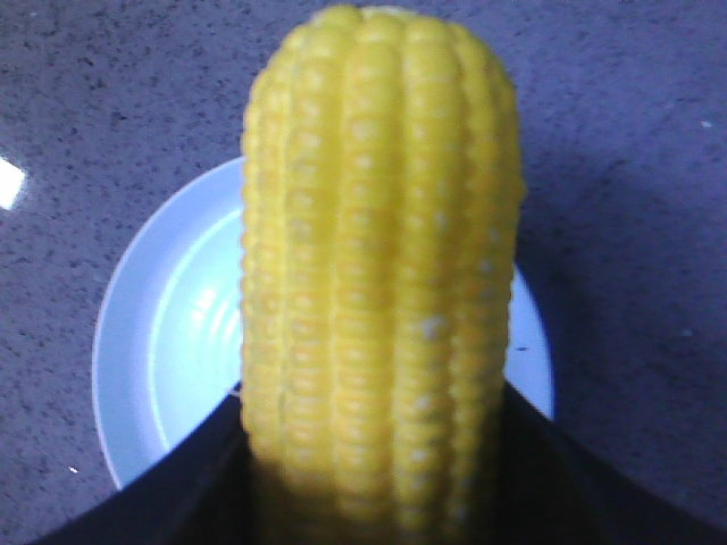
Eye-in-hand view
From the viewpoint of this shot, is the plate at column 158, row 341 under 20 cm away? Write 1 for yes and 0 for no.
0
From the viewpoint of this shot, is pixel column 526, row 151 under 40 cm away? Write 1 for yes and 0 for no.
1
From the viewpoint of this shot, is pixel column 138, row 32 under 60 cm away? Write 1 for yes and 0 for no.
1
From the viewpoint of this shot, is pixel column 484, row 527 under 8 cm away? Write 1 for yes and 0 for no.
1
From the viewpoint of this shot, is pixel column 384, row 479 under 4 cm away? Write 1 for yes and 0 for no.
0
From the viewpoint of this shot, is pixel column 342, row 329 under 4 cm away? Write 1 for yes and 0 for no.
0
